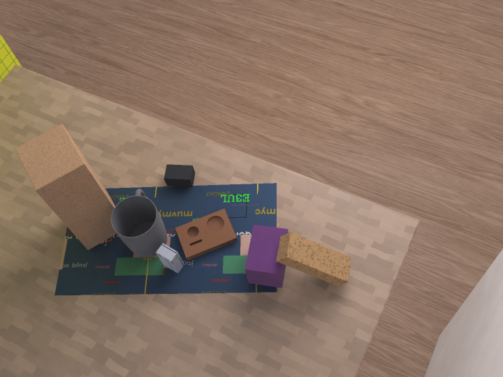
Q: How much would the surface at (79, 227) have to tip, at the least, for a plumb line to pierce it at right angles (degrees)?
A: 90°
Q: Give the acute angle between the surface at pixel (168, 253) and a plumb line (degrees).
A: 90°
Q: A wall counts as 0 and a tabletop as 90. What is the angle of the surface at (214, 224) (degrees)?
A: 90°
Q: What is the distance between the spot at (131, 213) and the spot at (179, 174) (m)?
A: 0.12 m
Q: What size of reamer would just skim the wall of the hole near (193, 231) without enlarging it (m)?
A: 0.02 m
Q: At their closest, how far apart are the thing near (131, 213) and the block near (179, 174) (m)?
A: 0.05 m
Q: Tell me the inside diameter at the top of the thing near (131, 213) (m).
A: 0.08 m
